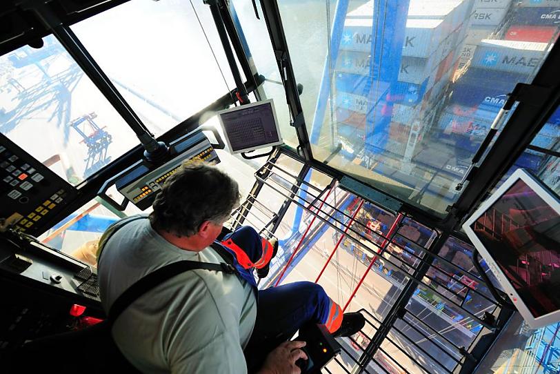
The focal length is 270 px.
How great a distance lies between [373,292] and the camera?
7.89 ft

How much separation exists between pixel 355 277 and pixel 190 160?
1.76 meters

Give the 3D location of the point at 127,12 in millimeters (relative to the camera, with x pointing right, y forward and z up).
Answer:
(-895, 1591, 1025)

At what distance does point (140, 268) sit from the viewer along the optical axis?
88 cm

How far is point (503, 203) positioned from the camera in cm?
109

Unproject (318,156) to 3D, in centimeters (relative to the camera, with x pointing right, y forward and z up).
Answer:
(35, 247, 28)

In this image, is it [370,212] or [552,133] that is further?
[370,212]

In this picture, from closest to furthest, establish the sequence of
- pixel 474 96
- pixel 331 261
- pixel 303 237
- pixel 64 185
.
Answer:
pixel 474 96 < pixel 64 185 < pixel 303 237 < pixel 331 261

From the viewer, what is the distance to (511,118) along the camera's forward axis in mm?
1169

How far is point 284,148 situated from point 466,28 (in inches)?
67.9

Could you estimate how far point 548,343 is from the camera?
1.38 m

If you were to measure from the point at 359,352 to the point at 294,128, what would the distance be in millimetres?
2452

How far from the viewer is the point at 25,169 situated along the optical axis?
57.1 inches

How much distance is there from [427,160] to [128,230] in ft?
5.57

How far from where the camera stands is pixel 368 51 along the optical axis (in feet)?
5.15

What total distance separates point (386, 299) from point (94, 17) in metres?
2.78

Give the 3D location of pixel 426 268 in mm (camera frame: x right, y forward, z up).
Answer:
(962, 1774, -537)

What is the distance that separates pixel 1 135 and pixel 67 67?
1.67 feet

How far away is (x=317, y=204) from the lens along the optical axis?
7.98 feet

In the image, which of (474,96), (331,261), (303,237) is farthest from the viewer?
(331,261)

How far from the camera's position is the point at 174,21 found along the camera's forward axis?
1.81 m

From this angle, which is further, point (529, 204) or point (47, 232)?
point (47, 232)

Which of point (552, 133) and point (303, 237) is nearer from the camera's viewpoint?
point (552, 133)
